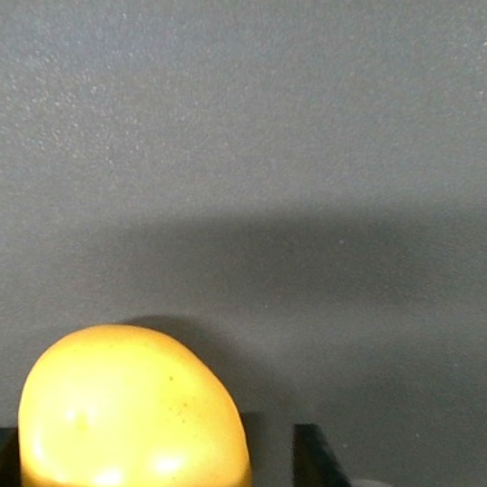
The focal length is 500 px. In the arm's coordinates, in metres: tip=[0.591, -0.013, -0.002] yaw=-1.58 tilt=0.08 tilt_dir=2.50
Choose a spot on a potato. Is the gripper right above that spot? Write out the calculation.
Potato: pixel (132, 456)
Spot straight below the gripper: (159, 462)
Gap right in the picture: about -0.001 m
Gap up in the picture: about 0.026 m
Picture right, in the arm's axes = (cos(yaw), sin(yaw)) = (cos(-1.58), sin(-1.58)) = (-0.009, -1.000)
Picture up, in the arm's axes = (-sin(yaw), cos(yaw)) = (1.000, -0.009)
Move = gap right * picture right + gap up * picture up = -0.001 * (-0.009, -1.000) + 0.026 * (1.000, -0.009) = (0.026, 0.001) m
New position = tip + move = (0.591, -0.013) + (0.026, 0.001) = (0.617, -0.012) m
Distance to move = sqrt(0.026^2 + 0.001^2) = 0.026 m
Lined up (within 0.02 m)? 0.026 >= 0.02, so no
